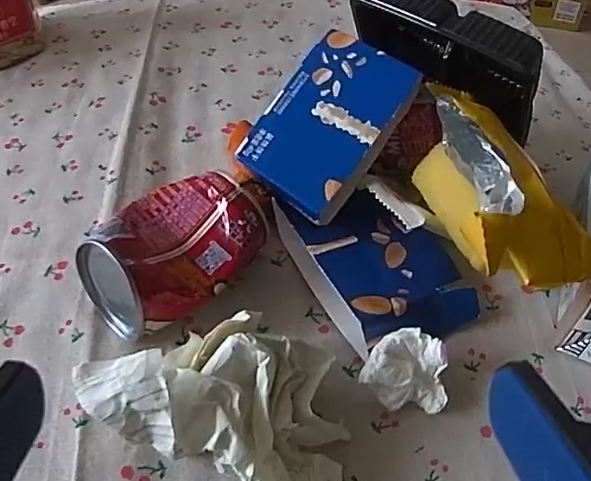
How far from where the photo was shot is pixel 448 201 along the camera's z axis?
23.9 cm

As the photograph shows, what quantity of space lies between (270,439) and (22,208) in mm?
208

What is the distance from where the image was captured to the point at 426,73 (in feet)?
0.935

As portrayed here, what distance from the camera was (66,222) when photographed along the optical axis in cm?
28.5

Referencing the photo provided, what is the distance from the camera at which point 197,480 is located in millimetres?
203

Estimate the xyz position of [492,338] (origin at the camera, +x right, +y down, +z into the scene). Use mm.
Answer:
(100, 50, 254)

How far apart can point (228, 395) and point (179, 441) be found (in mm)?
25

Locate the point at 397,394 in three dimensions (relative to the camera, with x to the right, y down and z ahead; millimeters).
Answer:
(44, 66, 220)

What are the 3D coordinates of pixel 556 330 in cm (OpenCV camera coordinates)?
(13.7, 4.8, 25.3)

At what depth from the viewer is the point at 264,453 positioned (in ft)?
0.611

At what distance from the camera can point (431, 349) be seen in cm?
22.1

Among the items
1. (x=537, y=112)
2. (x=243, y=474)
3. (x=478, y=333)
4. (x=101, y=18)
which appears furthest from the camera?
(x=101, y=18)

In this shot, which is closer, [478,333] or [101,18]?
[478,333]

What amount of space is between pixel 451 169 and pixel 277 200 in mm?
93

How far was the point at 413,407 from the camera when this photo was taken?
0.753 ft

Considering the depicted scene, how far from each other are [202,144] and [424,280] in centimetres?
17.3

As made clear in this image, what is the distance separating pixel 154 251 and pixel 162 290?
0.073ft

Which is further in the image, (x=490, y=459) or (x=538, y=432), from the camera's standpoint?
(x=490, y=459)

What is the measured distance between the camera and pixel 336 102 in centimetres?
26.4

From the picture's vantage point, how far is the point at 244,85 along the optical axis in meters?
0.388

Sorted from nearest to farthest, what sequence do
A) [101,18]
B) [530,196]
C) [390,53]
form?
[530,196], [390,53], [101,18]

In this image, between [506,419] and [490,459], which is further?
[490,459]

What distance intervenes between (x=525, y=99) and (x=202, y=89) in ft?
0.771
